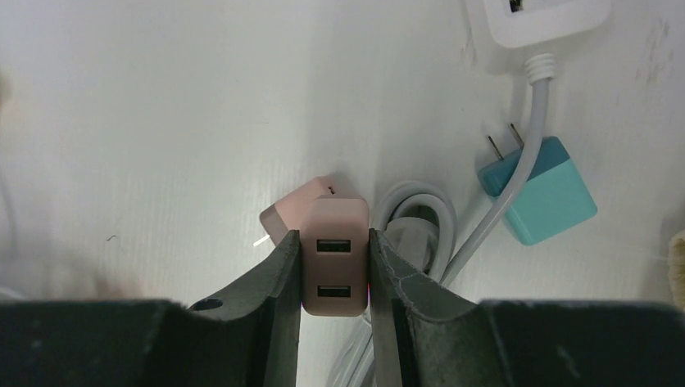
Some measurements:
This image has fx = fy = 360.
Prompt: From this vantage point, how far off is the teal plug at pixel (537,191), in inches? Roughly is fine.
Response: Around 7 inches.

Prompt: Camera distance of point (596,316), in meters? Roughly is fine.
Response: Around 0.03 meters.

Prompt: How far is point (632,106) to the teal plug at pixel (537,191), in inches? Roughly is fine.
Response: Around 3 inches.

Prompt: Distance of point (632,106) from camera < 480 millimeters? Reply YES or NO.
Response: YES.

